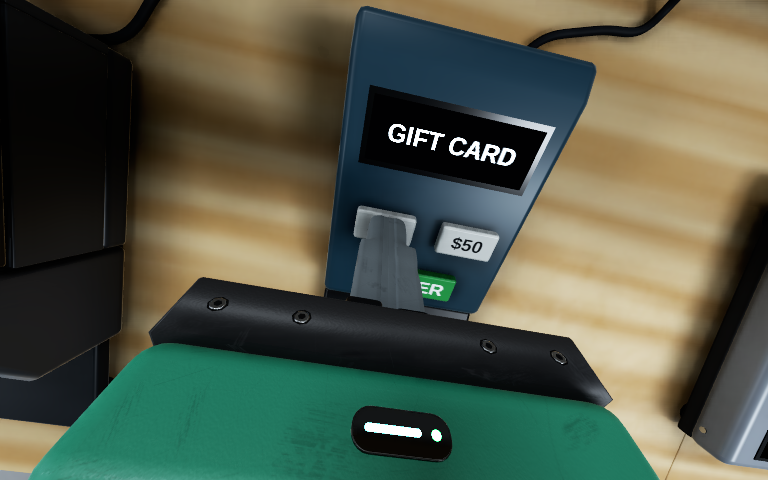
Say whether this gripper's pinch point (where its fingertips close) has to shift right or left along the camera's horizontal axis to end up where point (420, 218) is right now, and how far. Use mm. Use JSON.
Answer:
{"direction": "right", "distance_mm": 22}

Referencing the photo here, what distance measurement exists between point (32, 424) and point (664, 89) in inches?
23.84

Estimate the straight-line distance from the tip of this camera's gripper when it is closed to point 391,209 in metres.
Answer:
0.01

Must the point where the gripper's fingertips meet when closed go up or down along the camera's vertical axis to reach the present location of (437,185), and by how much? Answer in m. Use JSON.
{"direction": "up", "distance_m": 0.026}

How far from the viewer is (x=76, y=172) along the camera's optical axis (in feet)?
0.55

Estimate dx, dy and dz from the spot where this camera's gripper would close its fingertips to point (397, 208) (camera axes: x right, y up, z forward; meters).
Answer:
(0.007, 0.014, 0.001)

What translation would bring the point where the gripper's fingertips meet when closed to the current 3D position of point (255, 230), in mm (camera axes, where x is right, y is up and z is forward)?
(-105, 2, 57)

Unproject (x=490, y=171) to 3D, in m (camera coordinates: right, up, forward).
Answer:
(0.059, 0.038, 0.151)

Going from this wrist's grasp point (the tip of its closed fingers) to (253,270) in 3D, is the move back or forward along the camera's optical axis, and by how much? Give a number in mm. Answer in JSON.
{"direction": "forward", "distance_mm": 63}

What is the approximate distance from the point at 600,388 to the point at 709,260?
0.29m

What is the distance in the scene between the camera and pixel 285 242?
224mm

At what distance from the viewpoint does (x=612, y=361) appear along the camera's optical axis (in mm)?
258

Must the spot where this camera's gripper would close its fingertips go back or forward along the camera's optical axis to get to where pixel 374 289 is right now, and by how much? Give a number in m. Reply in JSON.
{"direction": "back", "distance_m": 0.062}

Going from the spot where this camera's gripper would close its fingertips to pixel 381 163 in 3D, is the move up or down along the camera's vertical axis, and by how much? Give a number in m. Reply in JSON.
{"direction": "up", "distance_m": 0.037}

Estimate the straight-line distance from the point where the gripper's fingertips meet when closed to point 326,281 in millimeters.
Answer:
65

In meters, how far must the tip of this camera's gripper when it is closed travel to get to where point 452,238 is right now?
0.04

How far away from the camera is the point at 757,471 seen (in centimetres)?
28.9

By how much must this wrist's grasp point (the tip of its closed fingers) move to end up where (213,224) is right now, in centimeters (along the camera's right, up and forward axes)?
(-13.8, 0.7, 5.5)

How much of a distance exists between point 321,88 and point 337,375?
0.21 meters

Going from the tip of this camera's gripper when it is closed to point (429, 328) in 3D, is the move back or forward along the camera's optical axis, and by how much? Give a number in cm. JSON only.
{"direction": "back", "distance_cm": 8.9}
